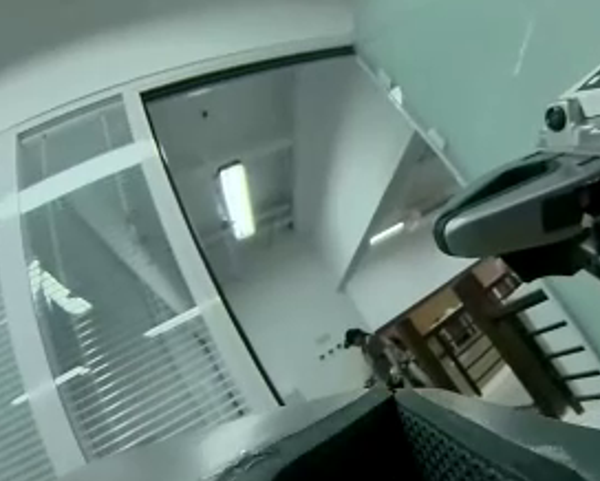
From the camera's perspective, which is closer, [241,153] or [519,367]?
[519,367]

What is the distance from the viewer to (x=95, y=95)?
3.355ft

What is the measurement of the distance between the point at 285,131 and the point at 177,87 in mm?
2406

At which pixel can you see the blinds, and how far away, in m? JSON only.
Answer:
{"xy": [113, 378], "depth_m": 0.745}

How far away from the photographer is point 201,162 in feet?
10.566

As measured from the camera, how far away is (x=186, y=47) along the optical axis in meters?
1.121

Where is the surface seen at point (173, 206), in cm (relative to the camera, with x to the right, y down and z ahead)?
(-33.4, -8.8, 87.9)

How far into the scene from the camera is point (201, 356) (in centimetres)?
78.0

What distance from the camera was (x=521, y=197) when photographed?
0.145 m

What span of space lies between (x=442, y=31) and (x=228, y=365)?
1.017m

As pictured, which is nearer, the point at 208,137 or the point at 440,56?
the point at 440,56

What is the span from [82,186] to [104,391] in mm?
562

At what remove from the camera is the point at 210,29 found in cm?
116.7

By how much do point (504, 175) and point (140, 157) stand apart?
38.74 inches

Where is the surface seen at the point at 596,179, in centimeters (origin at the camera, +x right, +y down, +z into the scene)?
(15.5, -3.2, 13.0)

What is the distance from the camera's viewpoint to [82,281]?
2.703 ft

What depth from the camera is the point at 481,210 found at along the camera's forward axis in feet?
0.511

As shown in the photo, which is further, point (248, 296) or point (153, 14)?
point (248, 296)
